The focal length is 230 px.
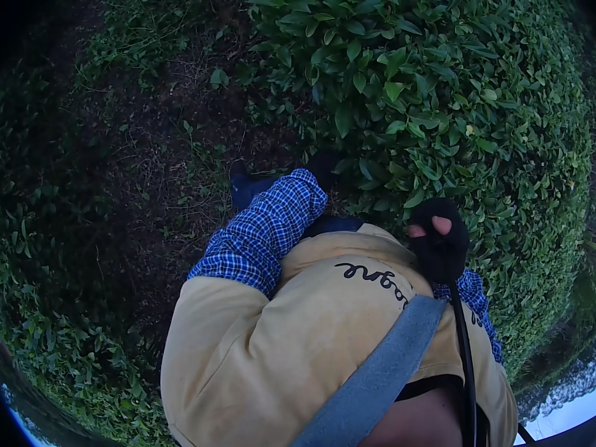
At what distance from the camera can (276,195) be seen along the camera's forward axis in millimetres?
349

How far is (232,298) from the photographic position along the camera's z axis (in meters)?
0.196

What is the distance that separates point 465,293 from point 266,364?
0.957ft

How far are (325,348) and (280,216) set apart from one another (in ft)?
0.718

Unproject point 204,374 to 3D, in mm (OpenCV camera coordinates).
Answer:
(-65, 99, 119)

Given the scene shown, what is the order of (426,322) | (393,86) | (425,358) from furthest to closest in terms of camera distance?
(393,86) → (426,322) → (425,358)

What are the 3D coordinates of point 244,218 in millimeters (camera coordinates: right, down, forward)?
(-74, -7, 312)

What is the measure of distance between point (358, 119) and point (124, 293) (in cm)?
172.4

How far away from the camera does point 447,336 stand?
0.159 meters

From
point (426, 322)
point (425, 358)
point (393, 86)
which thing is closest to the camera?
point (425, 358)

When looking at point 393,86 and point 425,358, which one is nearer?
point 425,358

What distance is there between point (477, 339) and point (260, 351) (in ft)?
0.701

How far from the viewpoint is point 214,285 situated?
0.215 metres

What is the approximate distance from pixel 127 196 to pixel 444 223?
1.352 metres

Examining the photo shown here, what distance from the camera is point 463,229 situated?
0.224 meters

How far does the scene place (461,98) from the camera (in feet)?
0.763

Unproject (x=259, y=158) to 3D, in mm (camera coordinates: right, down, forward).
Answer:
(-190, -314, 1072)

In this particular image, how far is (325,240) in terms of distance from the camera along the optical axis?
0.328 m

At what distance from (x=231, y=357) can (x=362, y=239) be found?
248 millimetres

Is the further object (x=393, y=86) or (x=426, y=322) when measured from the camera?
(x=393, y=86)

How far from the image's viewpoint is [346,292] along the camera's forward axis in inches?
7.05

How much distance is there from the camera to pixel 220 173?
107.1 cm
